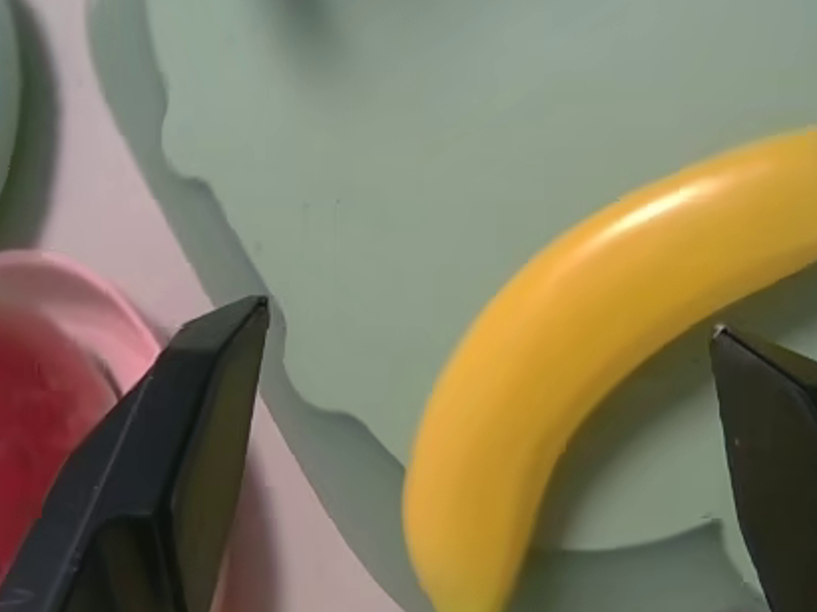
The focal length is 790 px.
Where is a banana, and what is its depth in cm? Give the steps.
Position in the image: (740, 220)
Edge pixels: (415, 570), (802, 130)
Size in pixels = √((802 − 415)² + (570 − 130)²) = 586 px
Physical size ≈ 12.4 cm
Distance from the camera = focal length × physical size ÷ size in pixels = 790 × 12.4 ÷ 586 = 16.7 cm
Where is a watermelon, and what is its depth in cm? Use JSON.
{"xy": [6, 393], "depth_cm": 22.1}
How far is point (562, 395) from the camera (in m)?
0.167
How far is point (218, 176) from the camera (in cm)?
27.2
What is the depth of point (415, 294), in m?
0.227
